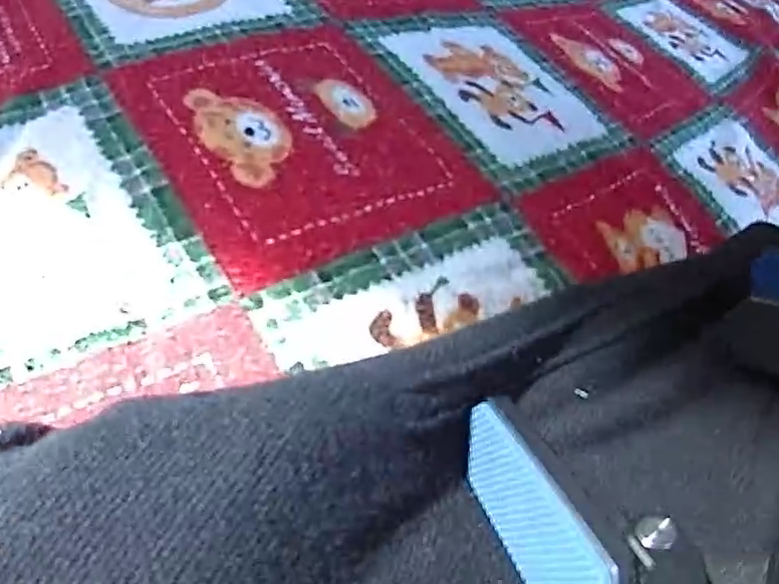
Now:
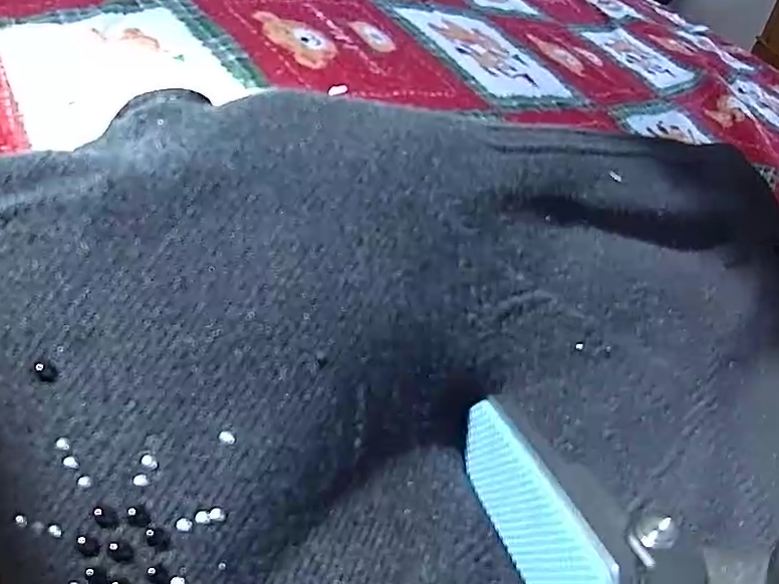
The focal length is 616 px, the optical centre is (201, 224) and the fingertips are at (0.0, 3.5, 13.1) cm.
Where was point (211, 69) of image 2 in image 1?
[118, 215]
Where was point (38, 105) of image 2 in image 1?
out of view
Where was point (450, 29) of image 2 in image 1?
[452, 57]
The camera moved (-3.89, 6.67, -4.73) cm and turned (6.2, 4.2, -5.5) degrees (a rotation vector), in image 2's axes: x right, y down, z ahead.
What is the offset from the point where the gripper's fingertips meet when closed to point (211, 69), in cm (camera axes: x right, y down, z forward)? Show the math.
Same point in image 1: (118, 215)
Lens distortion: small
With the camera's turn undone = (118, 215) rotated by (-6.2, -4.2, 5.5) degrees = (69, 272)
Parallax in y = 272 - 69 = 203 px
Pixels from centre = 272 - 224 = 48 px
Depth = (focal length * move down - pixels from centre * move ahead) / parallax = (616 * 6.67 - 48 * (-4.73)) / 203 = (4108.72 - (-227.04)) / 203 = 4335.76 / 203 = 21.4 cm
Right of the camera = (x - centre x) * depth / focal length = (211 - 201) * 21.4 / 616 = 0.3 cm
Down from the camera = (y - centre y) * depth / focal length = (69 - 224) * 21.4 / 616 = -5.4 cm
From the fingertips = (right, down, depth) - fingertips = (0.3, -5.4, 21.4) - (0.0, 3.5, 13.1) = (0.3, -8.9, 8.3) cm
Between the fingers? no
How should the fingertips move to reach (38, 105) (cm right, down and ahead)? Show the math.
Same point in image 1: out of view, so can't triangulate
Depth by eye: about 18.4 cm
Right of the camera: about -5.1 cm
Down from the camera: about -3.7 cm
From the fingertips = (right, down, depth) - fingertips = (-5.1, -3.7, 18.4) - (0.0, 3.5, 13.1) = (-5.1, -7.2, 5.3) cm
Between the fingers? no
